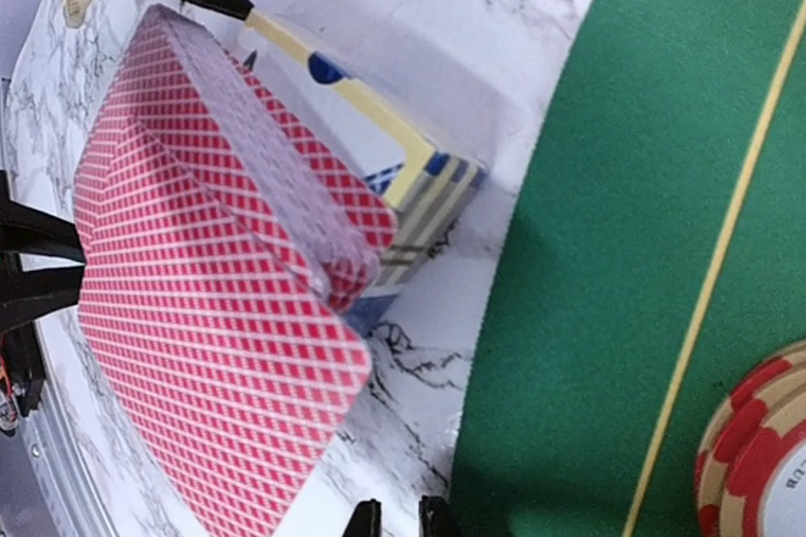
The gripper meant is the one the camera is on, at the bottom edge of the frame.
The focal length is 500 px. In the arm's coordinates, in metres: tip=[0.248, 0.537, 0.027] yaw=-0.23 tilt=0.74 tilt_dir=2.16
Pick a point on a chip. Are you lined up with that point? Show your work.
Chip: at (792, 526)
Where the gripper would land if it went straight down: (422, 506)
Error right in the picture ≈ 0.072 m
Error up in the picture ≈ 0.012 m (measured in the arm's xy plane; from this camera angle, the point appears below the landing spot)
Picture right, in the arm's axes = (cos(yaw), sin(yaw)) = (cos(-0.23), sin(-0.23)) = (0.974, -0.228)
Picture up, in the arm's axes = (-sin(yaw), cos(yaw)) = (0.228, 0.974)
Move = error right * picture right + error up * picture up = 0.072 * (0.974, -0.228) + 0.012 * (0.228, 0.974) = (0.073, -0.005) m
Goal = tip + move = (0.248, 0.537) + (0.073, -0.005) = (0.321, 0.532) m
Length of the move = sqrt(0.073^2 + (-0.005)^2) = 0.073 m
Lined up (within 0.02 m)? 0.073 >= 0.02, so no
